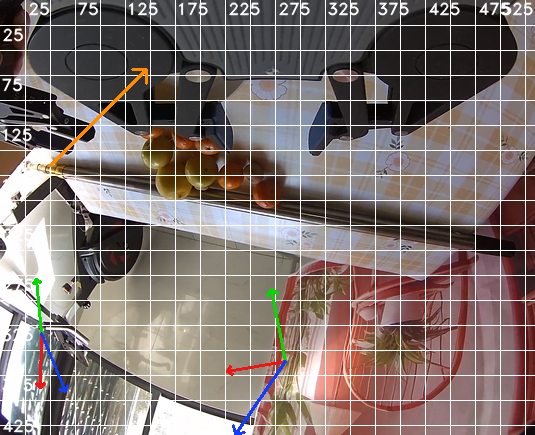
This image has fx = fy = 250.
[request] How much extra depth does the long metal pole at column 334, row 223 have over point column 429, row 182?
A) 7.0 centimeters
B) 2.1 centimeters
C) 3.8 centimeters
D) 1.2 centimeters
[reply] A
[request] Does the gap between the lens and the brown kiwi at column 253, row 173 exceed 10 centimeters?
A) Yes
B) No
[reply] A
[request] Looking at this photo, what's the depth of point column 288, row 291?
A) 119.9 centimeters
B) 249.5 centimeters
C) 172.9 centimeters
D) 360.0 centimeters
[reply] A
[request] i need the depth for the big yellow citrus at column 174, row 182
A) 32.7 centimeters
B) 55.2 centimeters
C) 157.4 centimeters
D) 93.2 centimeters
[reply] A
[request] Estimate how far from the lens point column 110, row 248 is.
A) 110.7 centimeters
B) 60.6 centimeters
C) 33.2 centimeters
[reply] A
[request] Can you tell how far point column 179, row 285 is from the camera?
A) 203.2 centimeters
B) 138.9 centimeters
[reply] B
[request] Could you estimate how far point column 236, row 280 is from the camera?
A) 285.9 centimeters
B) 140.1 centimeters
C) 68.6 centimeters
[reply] B
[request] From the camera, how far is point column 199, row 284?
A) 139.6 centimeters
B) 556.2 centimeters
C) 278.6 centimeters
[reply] A
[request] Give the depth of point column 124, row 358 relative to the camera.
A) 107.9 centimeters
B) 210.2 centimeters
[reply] A
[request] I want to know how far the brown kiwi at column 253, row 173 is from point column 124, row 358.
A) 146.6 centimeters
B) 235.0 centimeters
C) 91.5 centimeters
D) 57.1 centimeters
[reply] A
